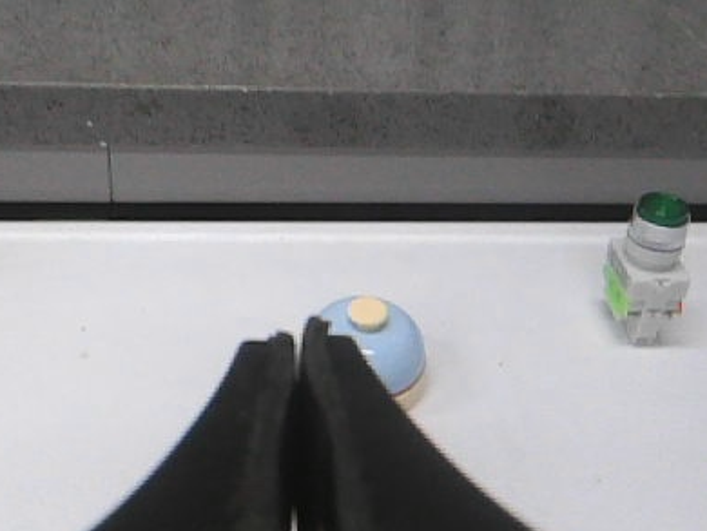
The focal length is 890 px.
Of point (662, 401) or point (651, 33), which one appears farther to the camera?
point (651, 33)

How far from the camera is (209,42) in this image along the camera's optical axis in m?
0.527

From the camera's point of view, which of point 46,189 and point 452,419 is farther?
point 46,189

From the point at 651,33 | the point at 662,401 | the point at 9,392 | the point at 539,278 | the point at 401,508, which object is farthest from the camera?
the point at 651,33

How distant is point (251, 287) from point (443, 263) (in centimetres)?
11.5

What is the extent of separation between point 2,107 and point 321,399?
1.411 feet

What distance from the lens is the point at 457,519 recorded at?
76 mm

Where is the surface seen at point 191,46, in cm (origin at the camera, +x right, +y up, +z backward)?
(-9.7, 13.2, -52.1)

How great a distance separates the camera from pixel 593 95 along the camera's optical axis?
1.659 feet

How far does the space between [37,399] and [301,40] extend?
0.262 metres

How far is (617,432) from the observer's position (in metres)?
0.437

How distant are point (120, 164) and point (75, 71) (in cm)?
6.3

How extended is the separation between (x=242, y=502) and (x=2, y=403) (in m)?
0.374

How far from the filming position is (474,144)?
0.520 meters

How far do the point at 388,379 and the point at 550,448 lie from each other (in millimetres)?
80

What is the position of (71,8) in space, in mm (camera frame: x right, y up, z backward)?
(-183, 166, -556)

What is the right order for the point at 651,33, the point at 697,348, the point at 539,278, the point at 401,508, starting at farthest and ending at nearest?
the point at 651,33 > the point at 539,278 > the point at 697,348 > the point at 401,508

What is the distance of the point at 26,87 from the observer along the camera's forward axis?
46.9 centimetres

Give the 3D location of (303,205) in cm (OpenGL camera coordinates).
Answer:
(-3.1, 3.7, -55.6)

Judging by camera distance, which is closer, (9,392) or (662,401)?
(9,392)

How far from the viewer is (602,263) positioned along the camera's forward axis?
21.28 inches

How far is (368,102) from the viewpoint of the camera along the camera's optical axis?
1.626ft

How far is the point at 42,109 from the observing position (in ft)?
1.569
